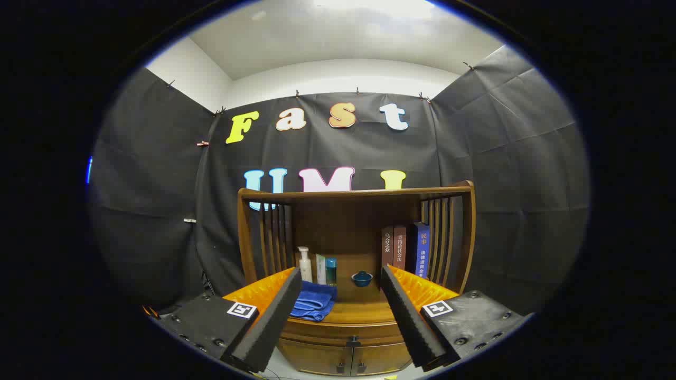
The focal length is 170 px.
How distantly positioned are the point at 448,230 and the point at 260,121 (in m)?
1.509

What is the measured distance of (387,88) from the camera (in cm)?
133.0

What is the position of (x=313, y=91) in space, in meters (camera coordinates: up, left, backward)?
(1.140, 0.268, -1.316)

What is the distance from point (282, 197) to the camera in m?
0.362

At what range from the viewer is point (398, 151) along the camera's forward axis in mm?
1139

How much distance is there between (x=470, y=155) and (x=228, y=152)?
1791mm

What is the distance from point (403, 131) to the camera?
3.889 feet

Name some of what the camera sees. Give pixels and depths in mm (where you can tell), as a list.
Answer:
- wooden cabinet (349, 211): 698 mm
- white pump bottle (305, 264): 563 mm
- small dark knob (353, 339)
- countertop (364, 312): 377 mm
- small teal lidded bowl (362, 277): 548 mm
- folded blue cloth (314, 301): 373 mm

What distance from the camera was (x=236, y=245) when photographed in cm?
101.6

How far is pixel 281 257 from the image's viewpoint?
1.826 feet

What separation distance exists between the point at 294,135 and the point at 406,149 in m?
0.830

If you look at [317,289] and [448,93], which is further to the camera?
[448,93]

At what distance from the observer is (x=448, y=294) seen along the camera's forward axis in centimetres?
7.7

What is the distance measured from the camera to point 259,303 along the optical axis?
0.077 metres

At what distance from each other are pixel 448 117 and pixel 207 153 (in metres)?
2.050

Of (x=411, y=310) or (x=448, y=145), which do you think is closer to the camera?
(x=411, y=310)

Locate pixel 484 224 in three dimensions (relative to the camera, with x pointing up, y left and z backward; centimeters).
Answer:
(-17.6, -81.1, -72.3)

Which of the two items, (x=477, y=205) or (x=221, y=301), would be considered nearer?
(x=221, y=301)
